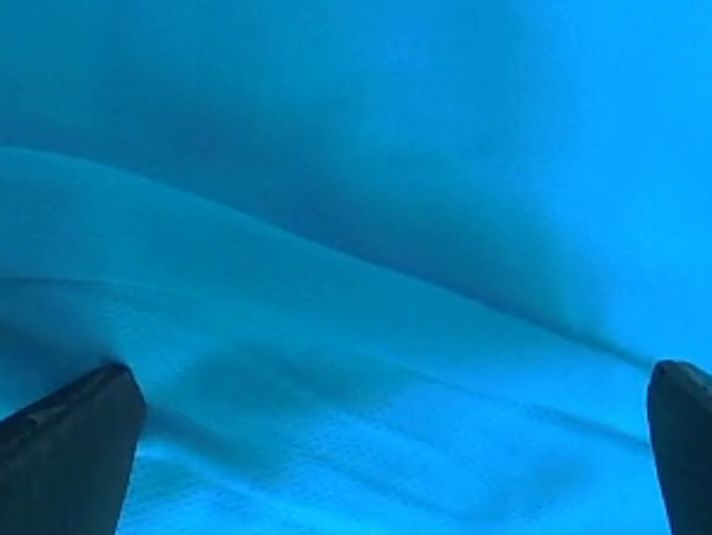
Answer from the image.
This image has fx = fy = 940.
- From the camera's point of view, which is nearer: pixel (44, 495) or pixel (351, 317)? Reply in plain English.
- Looking at pixel (44, 495) and pixel (351, 317), what sits nearer the lens is pixel (44, 495).
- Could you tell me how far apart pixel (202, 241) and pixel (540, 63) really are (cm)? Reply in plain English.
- Between pixel (202, 241) and pixel (540, 63), the distance is 6.5 centimetres.
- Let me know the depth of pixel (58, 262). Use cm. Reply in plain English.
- Relative to the camera, pixel (58, 262) sits at a depth of 13.6 centimetres.
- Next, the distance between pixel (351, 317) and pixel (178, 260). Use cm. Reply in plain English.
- Measured point to point, pixel (351, 317) and pixel (178, 260) are 2.9 centimetres apart.
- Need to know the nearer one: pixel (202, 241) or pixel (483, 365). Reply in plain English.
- Of pixel (202, 241) and pixel (483, 365), the one in front from the camera's view is pixel (202, 241).
